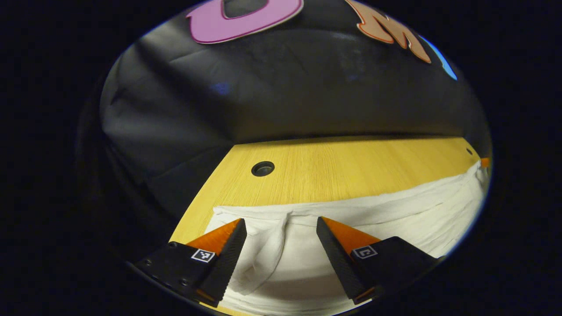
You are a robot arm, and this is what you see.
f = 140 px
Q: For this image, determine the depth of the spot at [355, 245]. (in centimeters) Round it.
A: 7 cm
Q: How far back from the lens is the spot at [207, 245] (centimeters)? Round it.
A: 7 cm
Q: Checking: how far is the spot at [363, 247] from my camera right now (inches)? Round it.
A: 2 in
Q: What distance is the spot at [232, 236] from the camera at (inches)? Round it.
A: 4 in
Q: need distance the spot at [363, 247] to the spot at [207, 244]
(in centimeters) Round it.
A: 10 cm
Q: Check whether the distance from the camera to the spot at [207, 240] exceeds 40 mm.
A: Yes
